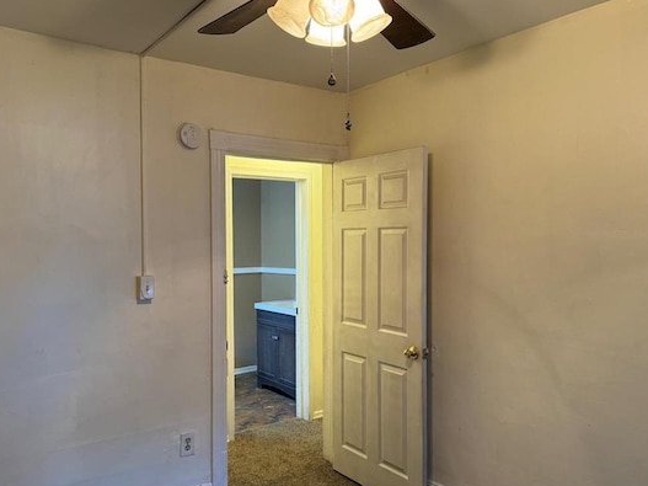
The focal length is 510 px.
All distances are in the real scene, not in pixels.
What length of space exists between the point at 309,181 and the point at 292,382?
1882 mm

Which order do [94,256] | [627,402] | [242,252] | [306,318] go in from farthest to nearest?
[242,252]
[306,318]
[94,256]
[627,402]

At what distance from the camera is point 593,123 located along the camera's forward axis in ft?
6.95

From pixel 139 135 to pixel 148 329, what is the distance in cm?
100

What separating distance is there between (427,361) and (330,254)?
100 cm

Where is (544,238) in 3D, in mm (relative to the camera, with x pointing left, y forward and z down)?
(-988, 2285, -21)

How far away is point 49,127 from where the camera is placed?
2.38 meters

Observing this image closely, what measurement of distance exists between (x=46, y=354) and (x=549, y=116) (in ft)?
8.32

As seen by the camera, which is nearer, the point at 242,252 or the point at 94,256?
the point at 94,256

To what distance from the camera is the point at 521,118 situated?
7.81ft

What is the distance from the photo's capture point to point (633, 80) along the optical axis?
2.00 m

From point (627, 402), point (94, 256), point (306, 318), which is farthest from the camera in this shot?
point (306, 318)

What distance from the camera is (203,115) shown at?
9.28ft

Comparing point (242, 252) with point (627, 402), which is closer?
point (627, 402)

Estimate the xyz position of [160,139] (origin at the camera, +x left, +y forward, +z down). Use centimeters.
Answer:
(86, 269, -54)

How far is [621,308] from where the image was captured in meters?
2.02

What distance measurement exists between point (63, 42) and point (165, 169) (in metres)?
0.73

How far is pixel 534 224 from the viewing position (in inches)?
91.3

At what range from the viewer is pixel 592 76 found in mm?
2123

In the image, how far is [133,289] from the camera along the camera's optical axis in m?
2.59

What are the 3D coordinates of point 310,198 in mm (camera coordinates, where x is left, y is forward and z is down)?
(110, 4128, -358)

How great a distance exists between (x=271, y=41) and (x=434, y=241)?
4.35 feet
